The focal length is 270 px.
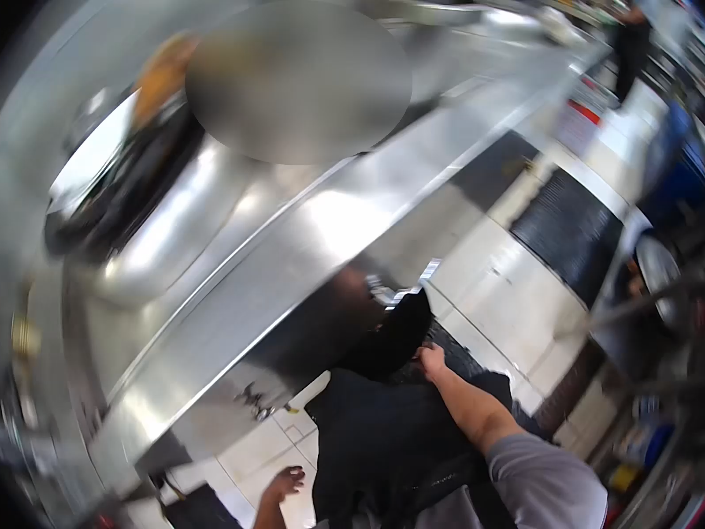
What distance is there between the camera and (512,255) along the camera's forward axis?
0.95 m

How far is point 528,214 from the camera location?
3.459 feet

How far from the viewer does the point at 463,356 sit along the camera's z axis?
2.831 feet

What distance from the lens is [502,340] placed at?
0.84 m

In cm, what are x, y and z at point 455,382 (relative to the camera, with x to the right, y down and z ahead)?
(21.9, 25.3, 51.0)

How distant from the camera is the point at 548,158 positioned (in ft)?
3.68

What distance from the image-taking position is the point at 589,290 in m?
0.78

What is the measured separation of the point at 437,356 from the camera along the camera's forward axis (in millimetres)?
633

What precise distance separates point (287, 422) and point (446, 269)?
33.71 inches

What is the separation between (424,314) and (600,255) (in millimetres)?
914

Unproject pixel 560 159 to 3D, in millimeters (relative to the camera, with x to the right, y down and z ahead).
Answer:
(1183, -614, 1121)

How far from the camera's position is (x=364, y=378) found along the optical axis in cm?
61.3

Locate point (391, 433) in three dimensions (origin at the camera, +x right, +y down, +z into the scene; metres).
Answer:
(0.091, 0.411, 0.561)

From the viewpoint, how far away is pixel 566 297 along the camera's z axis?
0.80 metres
